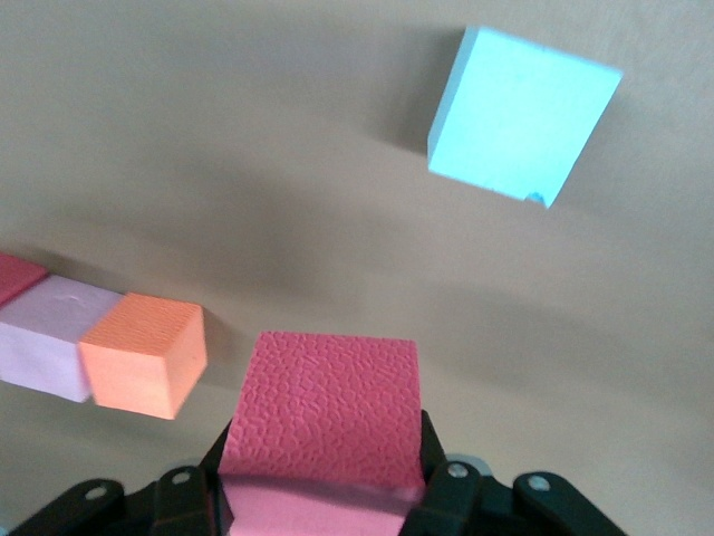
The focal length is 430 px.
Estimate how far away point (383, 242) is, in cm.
28.4
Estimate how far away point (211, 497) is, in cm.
10.9
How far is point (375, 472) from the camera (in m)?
0.119
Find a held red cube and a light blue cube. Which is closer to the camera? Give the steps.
Held red cube: pixel (324, 402), depth ≈ 13.9 cm
Light blue cube: pixel (519, 117), depth ≈ 17.8 cm
Comparison: 13.9 < 17.8
Closer: held red cube
